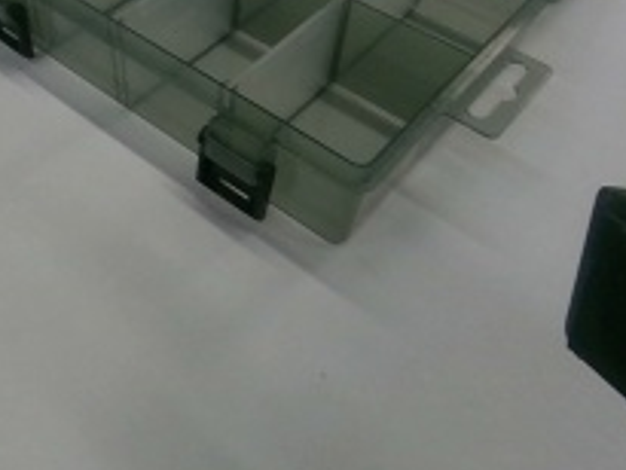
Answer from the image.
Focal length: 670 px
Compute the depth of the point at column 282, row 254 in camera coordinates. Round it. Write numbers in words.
Twenty-one centimetres

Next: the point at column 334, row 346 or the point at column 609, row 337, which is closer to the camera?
The point at column 609, row 337

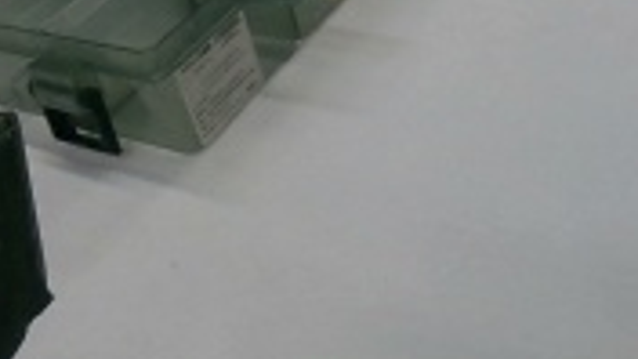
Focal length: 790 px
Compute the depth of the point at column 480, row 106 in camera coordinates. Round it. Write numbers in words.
Twenty-four centimetres

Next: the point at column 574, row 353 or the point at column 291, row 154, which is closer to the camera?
The point at column 574, row 353

